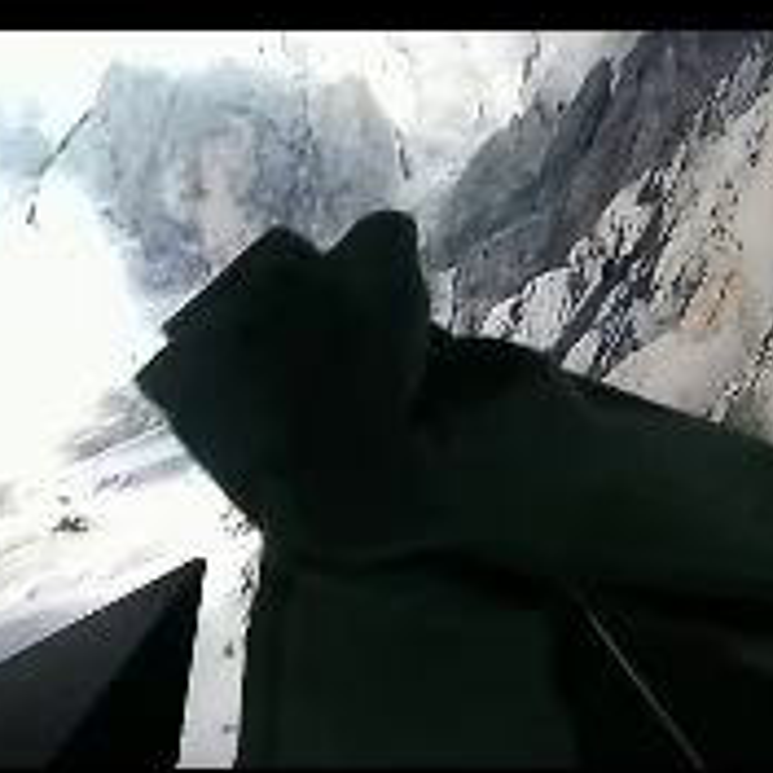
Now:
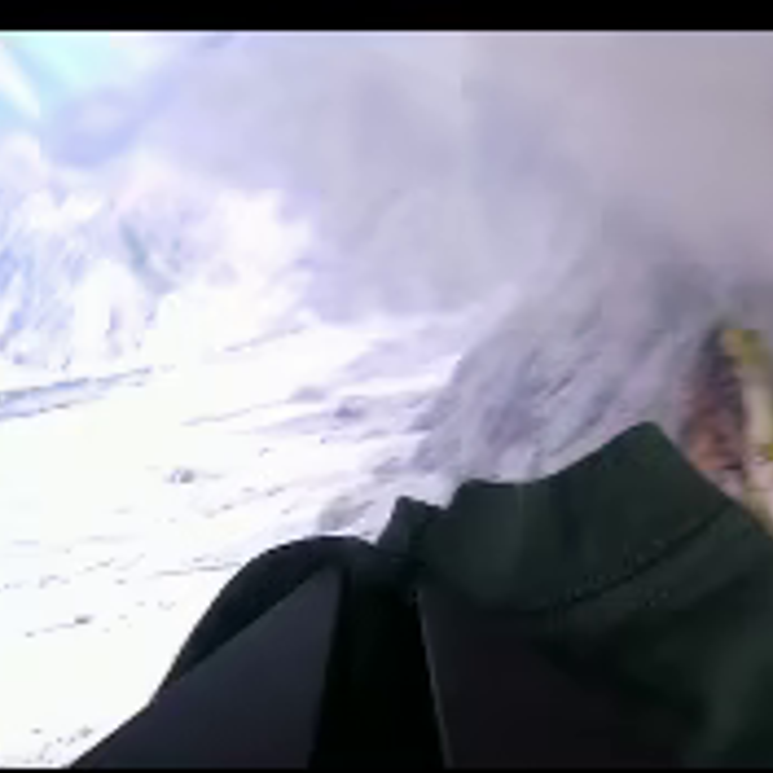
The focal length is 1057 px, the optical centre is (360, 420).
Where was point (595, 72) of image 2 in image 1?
out of view
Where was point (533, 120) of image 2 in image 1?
out of view
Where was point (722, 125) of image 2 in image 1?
out of view
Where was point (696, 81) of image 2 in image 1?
out of view
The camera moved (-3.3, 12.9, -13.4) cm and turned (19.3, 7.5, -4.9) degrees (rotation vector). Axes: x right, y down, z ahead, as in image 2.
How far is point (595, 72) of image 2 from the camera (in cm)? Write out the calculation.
In image 1: out of view, so can't triangulate
Depth ≈ 64.5 cm
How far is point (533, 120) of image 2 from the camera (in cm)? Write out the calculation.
In image 1: out of view, so can't triangulate
Depth ≈ 61.9 cm
